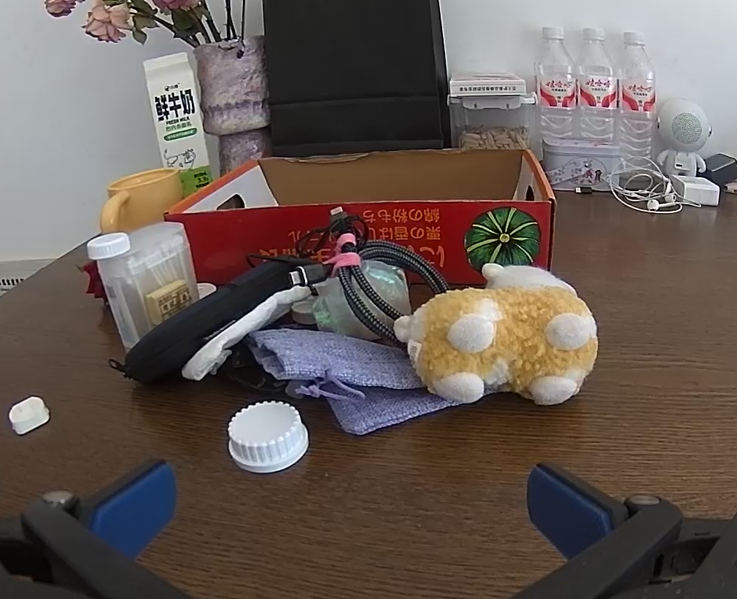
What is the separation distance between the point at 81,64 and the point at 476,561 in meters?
1.12

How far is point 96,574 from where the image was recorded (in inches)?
2.36

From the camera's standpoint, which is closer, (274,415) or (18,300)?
(274,415)

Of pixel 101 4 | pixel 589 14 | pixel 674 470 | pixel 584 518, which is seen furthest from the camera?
pixel 589 14

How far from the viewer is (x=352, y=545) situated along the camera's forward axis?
212 millimetres

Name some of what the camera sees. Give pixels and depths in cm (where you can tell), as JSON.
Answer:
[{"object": "clear plastic jar", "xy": [145, 281]}, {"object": "purple cloth bag", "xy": [353, 380], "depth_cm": 27.8}, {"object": "open red cardboard box", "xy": [411, 238]}, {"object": "yellow plush toy", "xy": [506, 344], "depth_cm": 26.4}, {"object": "dark zip pouch", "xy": [200, 333], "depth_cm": 31.0}, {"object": "white ribbed lid", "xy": [269, 438], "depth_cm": 25.6}]

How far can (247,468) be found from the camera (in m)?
0.26

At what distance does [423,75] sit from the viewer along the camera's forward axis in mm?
692

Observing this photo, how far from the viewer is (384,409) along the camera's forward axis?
0.930ft

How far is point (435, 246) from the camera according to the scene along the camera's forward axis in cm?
42.0

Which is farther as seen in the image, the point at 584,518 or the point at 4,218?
the point at 4,218

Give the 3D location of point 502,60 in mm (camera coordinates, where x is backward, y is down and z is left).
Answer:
(-757, -366, -205)

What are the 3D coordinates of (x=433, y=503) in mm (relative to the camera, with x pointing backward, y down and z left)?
(-230, 91, -29)

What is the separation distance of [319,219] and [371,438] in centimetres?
20.8

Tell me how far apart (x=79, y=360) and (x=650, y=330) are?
1.387 feet

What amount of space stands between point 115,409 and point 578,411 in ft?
0.91

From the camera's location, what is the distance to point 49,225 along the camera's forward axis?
111.8cm

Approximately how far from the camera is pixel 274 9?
70.7 cm
